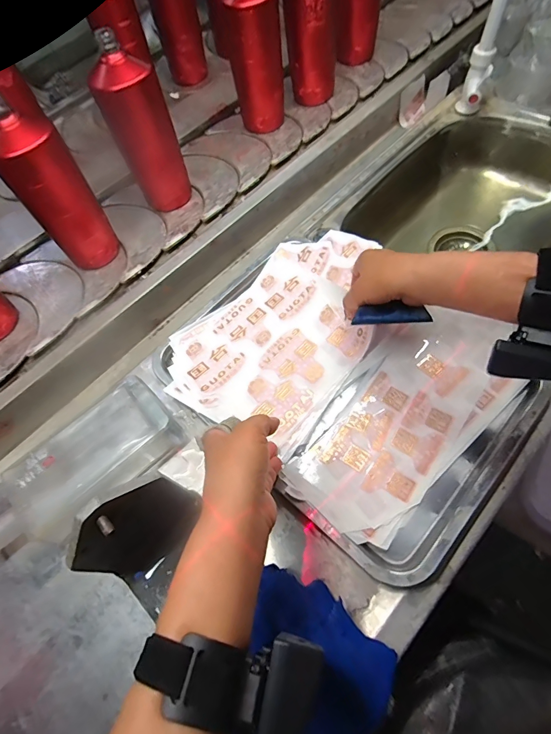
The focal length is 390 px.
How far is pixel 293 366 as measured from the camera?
467 mm

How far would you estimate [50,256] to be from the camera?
59.9 centimetres

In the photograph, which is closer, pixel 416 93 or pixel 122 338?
pixel 122 338

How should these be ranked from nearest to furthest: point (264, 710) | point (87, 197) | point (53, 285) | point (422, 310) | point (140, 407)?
point (264, 710) → point (422, 310) → point (140, 407) → point (87, 197) → point (53, 285)

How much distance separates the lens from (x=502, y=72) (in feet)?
2.310

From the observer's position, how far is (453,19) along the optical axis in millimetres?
782

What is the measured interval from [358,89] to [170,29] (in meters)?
0.367

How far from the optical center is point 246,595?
0.232 metres

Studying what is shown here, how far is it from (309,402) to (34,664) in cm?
36.4

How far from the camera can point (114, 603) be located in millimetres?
376

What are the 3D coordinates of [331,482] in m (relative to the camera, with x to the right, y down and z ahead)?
(0.057, 0.117, 0.391)

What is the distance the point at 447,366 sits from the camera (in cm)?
44.1

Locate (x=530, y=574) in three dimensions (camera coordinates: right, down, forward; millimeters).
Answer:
(618, 503, 936)

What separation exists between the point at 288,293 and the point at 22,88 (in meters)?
0.537

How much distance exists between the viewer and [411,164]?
70.3 cm

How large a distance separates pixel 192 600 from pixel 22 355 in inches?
16.98

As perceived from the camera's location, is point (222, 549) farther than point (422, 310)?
No

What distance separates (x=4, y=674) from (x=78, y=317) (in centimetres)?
39.4

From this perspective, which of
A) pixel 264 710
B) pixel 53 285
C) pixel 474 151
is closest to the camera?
pixel 264 710

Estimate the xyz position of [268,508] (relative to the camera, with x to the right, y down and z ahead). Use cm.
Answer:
(-0.5, 10.0, 27.3)

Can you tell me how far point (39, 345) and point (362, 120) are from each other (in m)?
0.615

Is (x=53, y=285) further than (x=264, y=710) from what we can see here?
Yes

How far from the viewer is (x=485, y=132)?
67.4 centimetres
